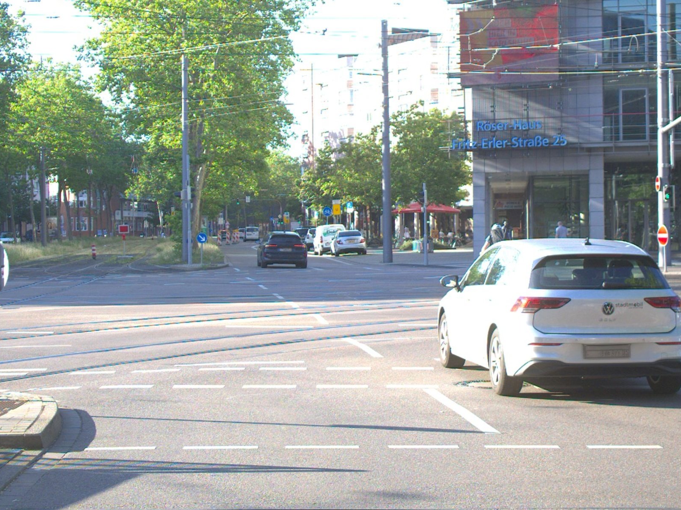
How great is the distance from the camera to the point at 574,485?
8833 millimetres

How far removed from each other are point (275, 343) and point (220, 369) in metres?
4.06

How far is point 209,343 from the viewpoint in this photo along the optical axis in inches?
791

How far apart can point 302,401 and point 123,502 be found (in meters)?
4.94

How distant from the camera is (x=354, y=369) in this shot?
52.9 feet

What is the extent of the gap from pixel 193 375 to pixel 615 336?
16.2 ft

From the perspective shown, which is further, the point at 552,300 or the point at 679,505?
the point at 552,300

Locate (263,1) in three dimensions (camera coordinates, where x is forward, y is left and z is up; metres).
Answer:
(67.15, 3.54, 11.65)

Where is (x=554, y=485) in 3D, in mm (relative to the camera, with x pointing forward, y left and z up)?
(8831, -1290, -1385)

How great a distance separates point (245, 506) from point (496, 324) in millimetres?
5590

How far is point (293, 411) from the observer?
12.4 m

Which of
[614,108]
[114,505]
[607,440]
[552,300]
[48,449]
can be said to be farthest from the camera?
[614,108]

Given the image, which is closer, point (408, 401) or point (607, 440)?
point (607, 440)

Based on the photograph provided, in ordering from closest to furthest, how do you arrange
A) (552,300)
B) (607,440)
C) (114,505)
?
1. (114,505)
2. (607,440)
3. (552,300)

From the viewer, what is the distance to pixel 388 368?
16341 millimetres

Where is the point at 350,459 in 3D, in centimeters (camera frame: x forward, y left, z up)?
(980, -6, -136)

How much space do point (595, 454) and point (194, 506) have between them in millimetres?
3278

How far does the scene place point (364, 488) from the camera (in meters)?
8.63

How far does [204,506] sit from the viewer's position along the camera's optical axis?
8170 millimetres

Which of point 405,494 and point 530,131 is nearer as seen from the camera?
point 405,494

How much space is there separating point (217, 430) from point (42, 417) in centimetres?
134

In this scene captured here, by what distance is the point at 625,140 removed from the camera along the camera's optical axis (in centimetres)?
6150

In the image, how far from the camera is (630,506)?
819cm
